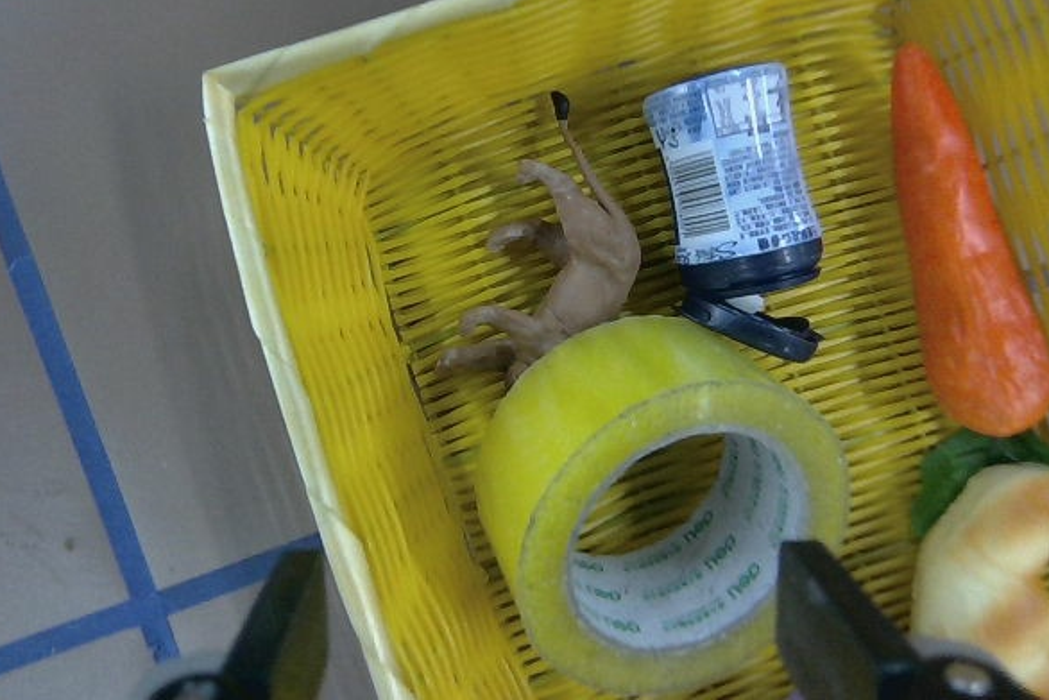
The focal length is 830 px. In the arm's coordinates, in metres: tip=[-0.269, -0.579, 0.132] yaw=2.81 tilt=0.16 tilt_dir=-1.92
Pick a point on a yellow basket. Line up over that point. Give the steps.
Yellow basket: at (265, 197)
Going straight down, the gripper lands at: (528, 488)
Gap right in the image ≈ -0.079 m
Gap up in the image ≈ 0.087 m
Image right, in the arm's axes = (cos(yaw), sin(yaw)) = (cos(2.81), sin(2.81)) = (-0.946, 0.326)
Image up, in the arm's axes = (-sin(yaw), cos(yaw)) = (-0.326, -0.946)
Move = gap right · image right + gap up · image up = -0.079 · (-0.946, 0.326) + 0.087 · (-0.326, -0.946) = (0.046, -0.108) m
Goal = tip + move = (-0.269, -0.579) + (0.046, -0.108) = (-0.223, -0.687) m
Length of the move = √(0.046² + (-0.108)²) = 0.117 m
Already lined up (within 0.02 m)? 0.117 ≥ 0.02, so no
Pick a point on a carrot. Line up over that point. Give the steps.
Carrot: at (965, 271)
Going straight down, the gripper lands at: (528, 488)
Gap right in the image ≈ 0.152 m
Gap up in the image ≈ 0.061 m
Image right, in the arm's axes = (cos(yaw), sin(yaw)) = (cos(2.81), sin(2.81)) = (-0.946, 0.326)
Image up, in the arm's axes = (-sin(yaw), cos(yaw)) = (-0.326, -0.946)
Move = gap right · image right + gap up · image up = 0.152 · (-0.946, 0.326) + 0.061 · (-0.326, -0.946) = (-0.164, -0.008) m
Goal = tip + move = (-0.269, -0.579) + (-0.164, -0.008) = (-0.433, -0.587) m
Length of the move = √((-0.164)² + (-0.008)²) = 0.164 m
Already lined up (within 0.02 m)? 0.164 ≥ 0.02, so no
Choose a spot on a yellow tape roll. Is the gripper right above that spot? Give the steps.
Yellow tape roll: at (661, 502)
Going straight down, the gripper lands at: (528, 488)
Gap right in the image ≈ 0.052 m
Gap up in the image ≈ -0.021 m
Image right, in the arm's axes = (cos(yaw), sin(yaw)) = (cos(2.81), sin(2.81)) = (-0.946, 0.326)
Image up, in the arm's axes = (-sin(yaw), cos(yaw)) = (-0.326, -0.946)
Move = gap right · image right + gap up · image up = 0.052 · (-0.946, 0.326) + (-0.021) · (-0.326, -0.946) = (-0.042, 0.037) m
Goal = tip + move = (-0.269, -0.579) + (-0.042, 0.037) = (-0.311, -0.542) m
Length of the move = √((-0.042)² + 0.037²) = 0.056 m
Lined up (within 0.02 m)? 0.056 ≥ 0.02, so no
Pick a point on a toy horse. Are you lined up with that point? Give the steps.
Toy horse: at (562, 271)
Going straight down, the gripper lands at: (528, 488)
Gap right in the image ≈ 0.016 m
Gap up in the image ≈ 0.064 m
Image right, in the arm's axes = (cos(yaw), sin(yaw)) = (cos(2.81), sin(2.81)) = (-0.946, 0.326)
Image up, in the arm's axes = (-sin(yaw), cos(yaw)) = (-0.326, -0.946)
Move = gap right · image right + gap up · image up = 0.016 · (-0.946, 0.326) + 0.064 · (-0.326, -0.946) = (-0.036, -0.055) m
Goal = tip + move = (-0.269, -0.579) + (-0.036, -0.055) = (-0.305, -0.634) m
Length of the move = √((-0.036)² + (-0.055)²) = 0.066 m
Lined up (within 0.02 m)? 0.066 ≥ 0.02, so no
